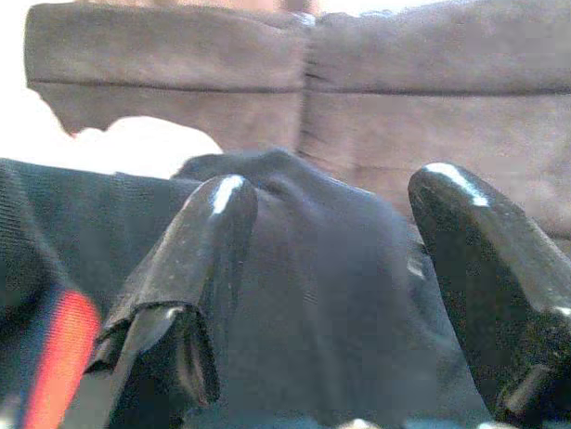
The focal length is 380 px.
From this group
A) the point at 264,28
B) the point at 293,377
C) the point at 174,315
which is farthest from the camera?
the point at 264,28

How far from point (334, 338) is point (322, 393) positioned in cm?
1.5

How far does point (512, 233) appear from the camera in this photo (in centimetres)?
6.4

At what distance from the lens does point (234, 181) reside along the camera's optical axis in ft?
0.28

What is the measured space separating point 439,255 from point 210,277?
0.05 metres

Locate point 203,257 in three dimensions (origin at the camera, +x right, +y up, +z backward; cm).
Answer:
(-1.4, -0.7, -6.3)

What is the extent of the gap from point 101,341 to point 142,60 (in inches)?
41.14

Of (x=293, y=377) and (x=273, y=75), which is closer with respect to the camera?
(x=293, y=377)

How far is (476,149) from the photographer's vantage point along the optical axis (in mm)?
818

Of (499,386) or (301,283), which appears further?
(301,283)

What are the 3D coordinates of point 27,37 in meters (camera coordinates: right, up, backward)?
(-0.739, 0.506, -1.076)

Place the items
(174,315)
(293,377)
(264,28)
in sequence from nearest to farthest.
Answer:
(174,315) → (293,377) → (264,28)

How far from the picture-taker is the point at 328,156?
0.90 m

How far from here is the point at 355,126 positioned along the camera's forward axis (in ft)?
2.90

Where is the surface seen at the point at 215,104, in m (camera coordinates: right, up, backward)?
(-0.175, 0.278, -0.946)

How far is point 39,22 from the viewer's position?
1057 millimetres

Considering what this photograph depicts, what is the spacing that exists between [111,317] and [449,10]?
980 mm

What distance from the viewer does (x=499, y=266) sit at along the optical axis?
2.46 inches

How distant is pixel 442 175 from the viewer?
0.289 feet

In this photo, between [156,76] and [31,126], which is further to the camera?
[156,76]

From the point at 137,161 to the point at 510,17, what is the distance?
81.6 cm

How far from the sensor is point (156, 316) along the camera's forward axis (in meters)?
0.06

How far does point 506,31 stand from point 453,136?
0.24 m
